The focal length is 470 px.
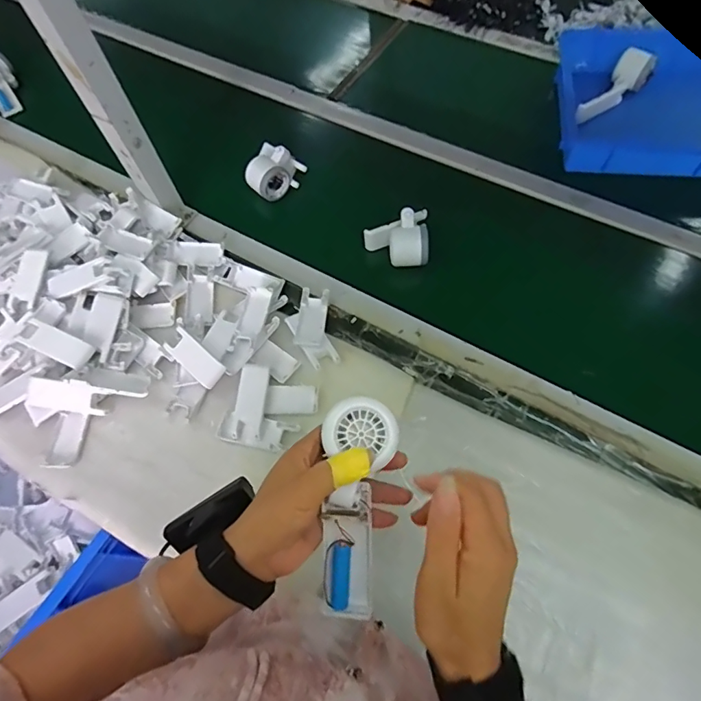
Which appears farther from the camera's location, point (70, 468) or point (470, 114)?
point (470, 114)

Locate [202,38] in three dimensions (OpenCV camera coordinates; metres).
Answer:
(-0.449, -0.948, 1.423)

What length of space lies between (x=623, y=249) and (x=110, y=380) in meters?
0.800

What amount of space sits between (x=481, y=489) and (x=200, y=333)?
0.476 metres

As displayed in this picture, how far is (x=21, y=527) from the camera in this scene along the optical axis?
0.718 meters

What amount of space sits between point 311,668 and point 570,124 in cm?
87.2

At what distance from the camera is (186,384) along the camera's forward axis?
2.089 ft

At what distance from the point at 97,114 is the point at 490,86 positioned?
2.417 feet

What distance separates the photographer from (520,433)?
23.34 inches

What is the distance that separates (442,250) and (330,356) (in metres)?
0.352

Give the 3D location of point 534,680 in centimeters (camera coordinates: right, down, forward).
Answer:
(18.8, 33.6, 47.8)

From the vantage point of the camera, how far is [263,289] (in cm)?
68.0

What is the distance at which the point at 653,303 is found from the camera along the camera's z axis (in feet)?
2.382

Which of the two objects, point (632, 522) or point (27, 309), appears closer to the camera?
point (632, 522)

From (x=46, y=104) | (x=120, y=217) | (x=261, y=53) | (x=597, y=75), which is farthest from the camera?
(x=261, y=53)

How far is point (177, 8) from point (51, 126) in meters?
0.685

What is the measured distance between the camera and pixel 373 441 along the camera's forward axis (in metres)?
0.345

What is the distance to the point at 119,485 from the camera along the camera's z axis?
0.602 meters

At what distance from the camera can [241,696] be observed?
0.850 feet

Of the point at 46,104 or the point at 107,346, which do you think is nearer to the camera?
the point at 107,346

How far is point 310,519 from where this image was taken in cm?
33.6

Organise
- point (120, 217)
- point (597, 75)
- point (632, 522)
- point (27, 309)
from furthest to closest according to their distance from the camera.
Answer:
point (597, 75)
point (120, 217)
point (27, 309)
point (632, 522)

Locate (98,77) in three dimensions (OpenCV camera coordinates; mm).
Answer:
(-311, -336, 578)
